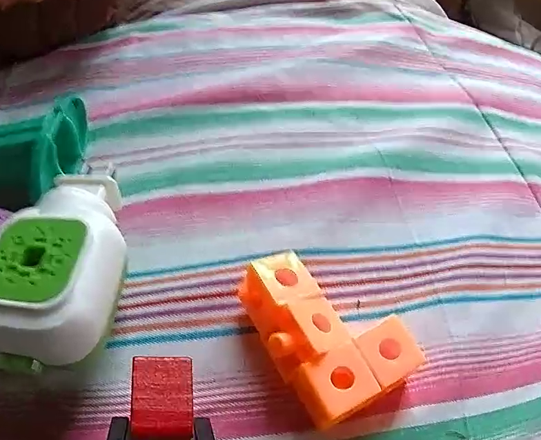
how far is it the surface at <368, 377> to the surface at <426, 30>
Answer: Roughly 32.5 cm.
How much further from the camera does the surface at <100, 53> appear to be than the surface at <255, 394>?
Answer: Roughly 14.8 cm farther from the camera.
Compared with the surface at <426, 30>, is the surface at <105, 145> farther from the camera? (yes/no)
Answer: no
Range to the surface at <368, 377>?
Answer: Estimated at 12.3 cm.
